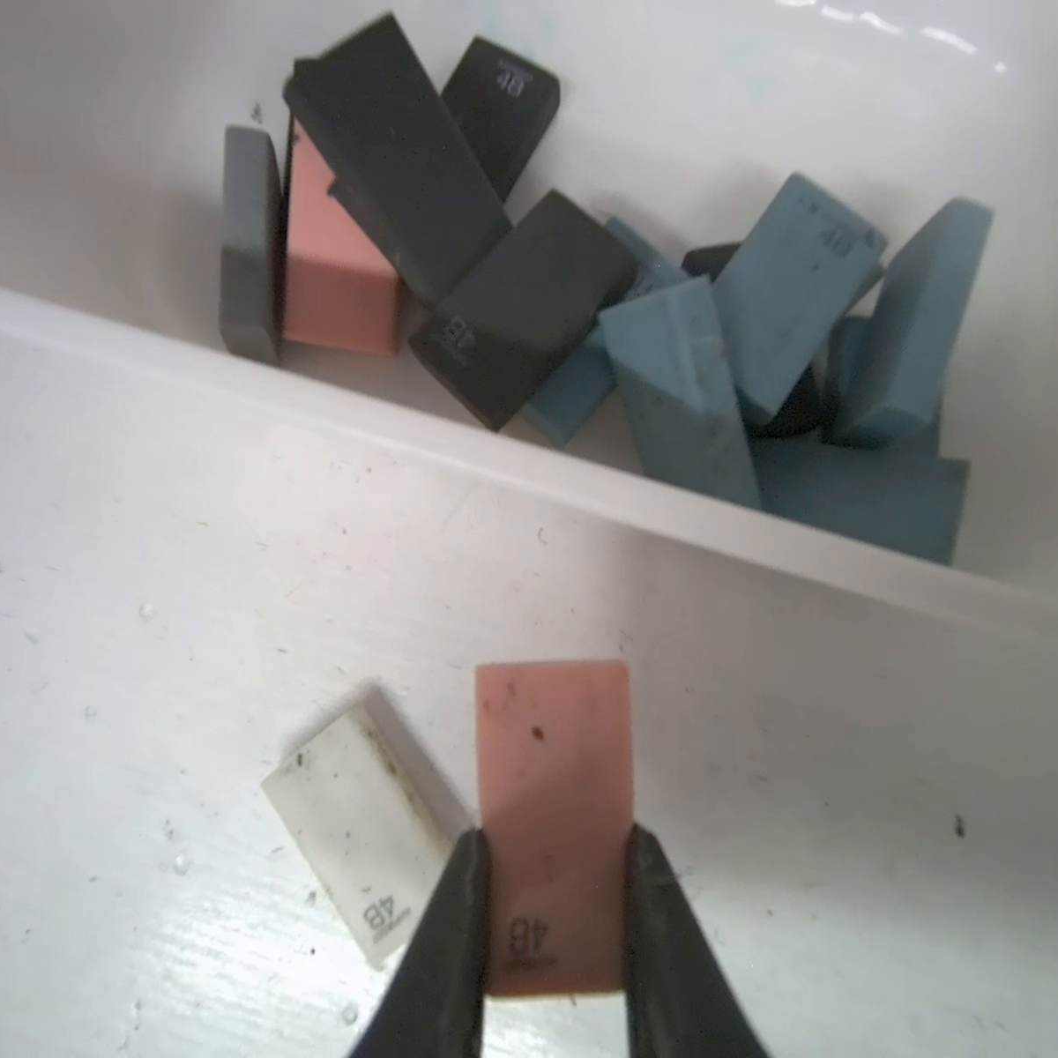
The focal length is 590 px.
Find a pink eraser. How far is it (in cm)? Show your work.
Pixel: (557, 806)
Endpoints: (484, 831), (631, 825)
Size in the image = √((631 − 484)² + (831 − 825)²) = 147 px
Physical size ≈ 2.2 cm
Distance = focal length × physical size ÷ size in the image = 590 × 2.2 ÷ 147 = 8.8 cm
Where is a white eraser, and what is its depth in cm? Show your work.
Pixel: (375, 846)
Endpoints: (314, 871), (422, 798)
Size in the image = √((422 − 314)² + (871 − 798)²) = 130 px
Physical size ≈ 2.7 cm
Distance = focal length × physical size ÷ size in the image = 590 × 2.7 ÷ 130 = 12.3 cm
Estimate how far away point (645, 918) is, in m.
0.075
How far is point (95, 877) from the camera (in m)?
0.136
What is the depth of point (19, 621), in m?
0.143
